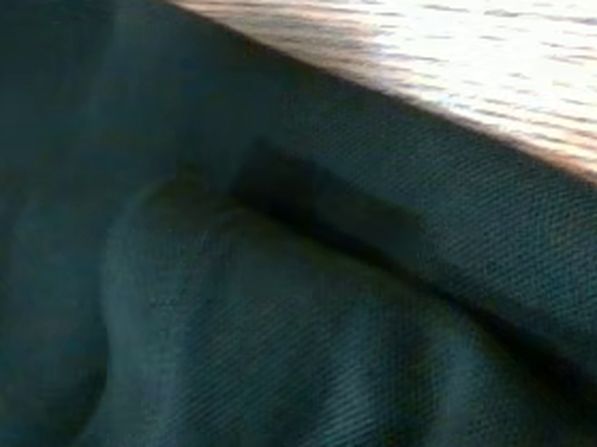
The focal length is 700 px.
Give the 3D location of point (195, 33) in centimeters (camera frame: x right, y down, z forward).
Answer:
(-1.9, -3.6, 13.4)

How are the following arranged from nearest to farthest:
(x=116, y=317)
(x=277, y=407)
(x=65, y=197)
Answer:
(x=277, y=407), (x=116, y=317), (x=65, y=197)

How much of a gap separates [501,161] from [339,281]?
29mm

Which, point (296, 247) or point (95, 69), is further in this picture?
point (95, 69)

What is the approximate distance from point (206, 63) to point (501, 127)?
57 millimetres

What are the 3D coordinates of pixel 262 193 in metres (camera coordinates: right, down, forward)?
(-0.006, -0.005, 0.123)

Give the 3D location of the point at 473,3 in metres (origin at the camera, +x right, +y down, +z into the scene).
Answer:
(0.027, -0.033, 0.107)

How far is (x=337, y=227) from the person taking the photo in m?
0.115

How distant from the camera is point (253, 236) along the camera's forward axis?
0.107 meters

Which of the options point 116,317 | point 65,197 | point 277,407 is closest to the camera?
point 277,407

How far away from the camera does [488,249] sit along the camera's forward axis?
98mm

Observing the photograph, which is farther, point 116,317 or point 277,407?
point 116,317

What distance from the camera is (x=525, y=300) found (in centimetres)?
9.5

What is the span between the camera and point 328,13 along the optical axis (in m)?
0.125

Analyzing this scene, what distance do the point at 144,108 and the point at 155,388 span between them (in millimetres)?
57

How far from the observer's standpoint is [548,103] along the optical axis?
0.099 m

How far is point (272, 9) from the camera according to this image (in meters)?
0.134

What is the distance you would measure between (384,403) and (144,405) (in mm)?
41

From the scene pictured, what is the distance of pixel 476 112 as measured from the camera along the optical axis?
10.6cm

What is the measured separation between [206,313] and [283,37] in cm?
5.7

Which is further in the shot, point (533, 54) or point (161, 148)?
point (161, 148)

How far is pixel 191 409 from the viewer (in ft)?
0.328

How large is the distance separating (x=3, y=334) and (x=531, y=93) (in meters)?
0.110
